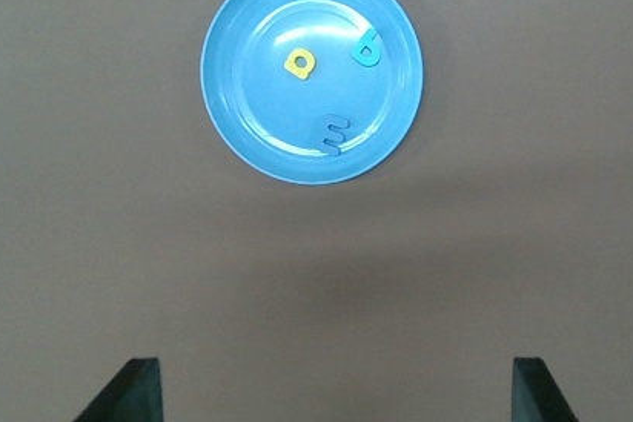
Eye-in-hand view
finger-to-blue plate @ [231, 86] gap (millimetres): 413
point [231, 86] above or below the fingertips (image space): above
